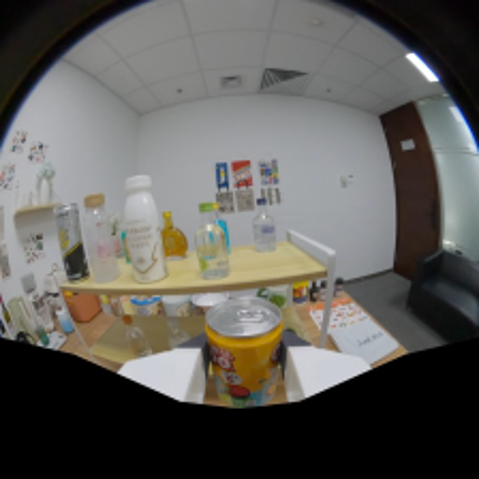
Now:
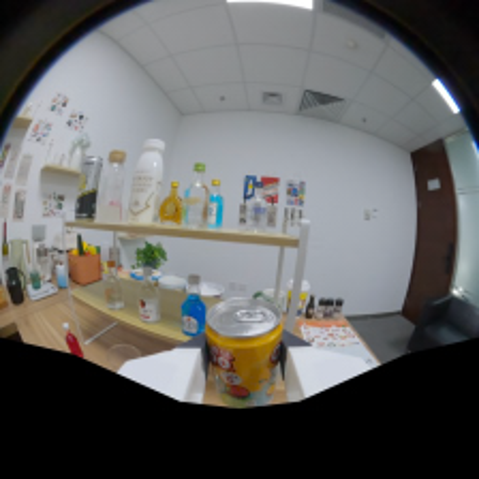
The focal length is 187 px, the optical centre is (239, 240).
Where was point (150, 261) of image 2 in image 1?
hidden
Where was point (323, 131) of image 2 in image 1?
[288, 106]
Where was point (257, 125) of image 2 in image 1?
[219, 110]
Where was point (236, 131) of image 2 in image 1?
[198, 120]
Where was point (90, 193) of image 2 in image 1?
[76, 248]
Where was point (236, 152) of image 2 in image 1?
[202, 142]
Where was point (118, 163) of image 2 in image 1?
[98, 208]
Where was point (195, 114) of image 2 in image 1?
[153, 111]
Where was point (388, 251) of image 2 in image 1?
[369, 213]
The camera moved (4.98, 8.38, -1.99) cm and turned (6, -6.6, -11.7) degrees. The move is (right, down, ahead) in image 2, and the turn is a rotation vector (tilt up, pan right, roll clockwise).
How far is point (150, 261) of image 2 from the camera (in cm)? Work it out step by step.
Same point in image 1: hidden, so can't triangulate
Depth ~ 142.8 cm
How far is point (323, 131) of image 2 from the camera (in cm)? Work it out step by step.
Same point in image 1: (288, 106)
Lens distortion: too large to triangulate
Depth ~ 188.5 cm
